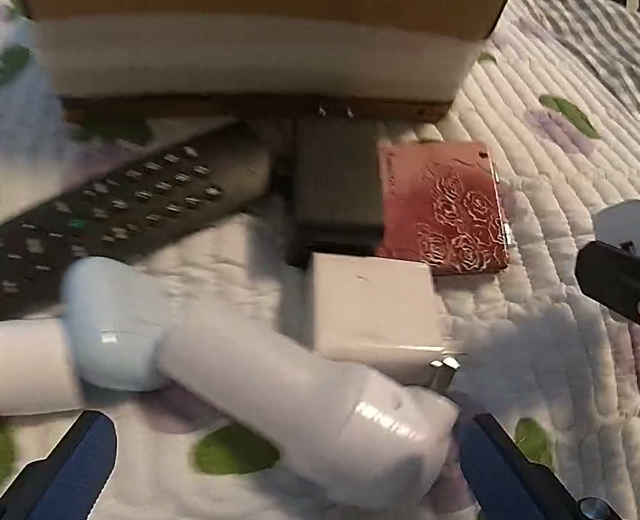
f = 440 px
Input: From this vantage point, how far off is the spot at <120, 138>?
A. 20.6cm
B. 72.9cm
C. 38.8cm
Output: A.
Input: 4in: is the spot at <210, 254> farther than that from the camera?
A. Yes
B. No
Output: A.
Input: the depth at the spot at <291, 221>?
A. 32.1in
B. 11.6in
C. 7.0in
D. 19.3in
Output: C.
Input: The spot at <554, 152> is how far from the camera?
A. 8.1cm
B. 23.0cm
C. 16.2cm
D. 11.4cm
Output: B.
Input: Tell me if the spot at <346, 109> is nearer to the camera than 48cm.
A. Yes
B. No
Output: A.
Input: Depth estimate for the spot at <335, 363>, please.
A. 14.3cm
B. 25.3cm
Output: A.
